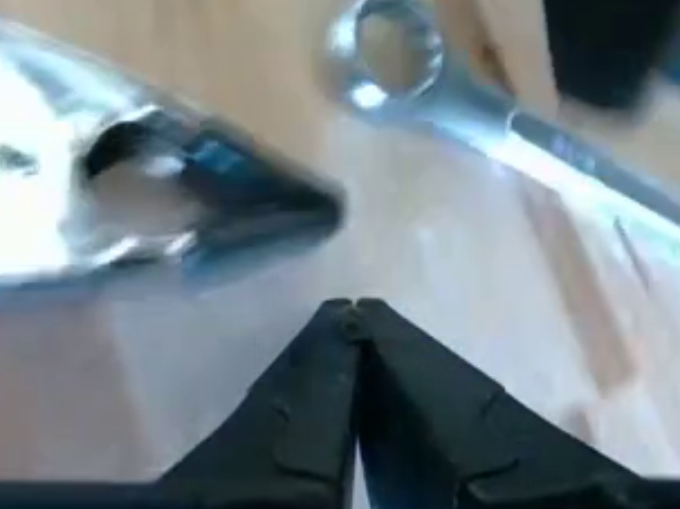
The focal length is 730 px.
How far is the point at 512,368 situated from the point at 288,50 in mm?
68

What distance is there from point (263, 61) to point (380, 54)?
0.89 inches

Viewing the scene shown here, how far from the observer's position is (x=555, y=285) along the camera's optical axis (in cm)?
13.7

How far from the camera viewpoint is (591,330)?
138 millimetres

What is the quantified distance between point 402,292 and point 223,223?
38 millimetres

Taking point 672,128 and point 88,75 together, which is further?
point 672,128

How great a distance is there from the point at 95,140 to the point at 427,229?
0.202ft

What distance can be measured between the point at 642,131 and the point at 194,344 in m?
0.10

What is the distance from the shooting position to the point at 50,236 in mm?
86

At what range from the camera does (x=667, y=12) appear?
0.09 m

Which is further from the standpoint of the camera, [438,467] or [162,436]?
[162,436]

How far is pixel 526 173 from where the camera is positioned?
0.459 feet

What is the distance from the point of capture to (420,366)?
83 mm

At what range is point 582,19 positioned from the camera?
0.10 meters

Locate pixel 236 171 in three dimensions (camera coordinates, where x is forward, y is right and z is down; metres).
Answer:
(0.100, -0.014, -0.012)

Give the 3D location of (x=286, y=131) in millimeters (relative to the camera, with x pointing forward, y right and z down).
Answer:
(124, -9, -21)

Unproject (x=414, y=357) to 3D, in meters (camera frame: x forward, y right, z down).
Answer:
(0.085, 0.008, 0.012)

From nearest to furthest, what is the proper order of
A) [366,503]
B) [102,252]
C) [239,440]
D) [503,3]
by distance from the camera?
[239,440] → [102,252] → [366,503] → [503,3]

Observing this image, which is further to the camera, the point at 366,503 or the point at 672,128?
the point at 672,128

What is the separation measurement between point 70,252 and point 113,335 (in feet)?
0.08

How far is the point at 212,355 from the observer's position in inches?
4.38

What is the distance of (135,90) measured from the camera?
0.09 metres

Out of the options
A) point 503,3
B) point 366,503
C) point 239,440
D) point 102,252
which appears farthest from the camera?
point 503,3
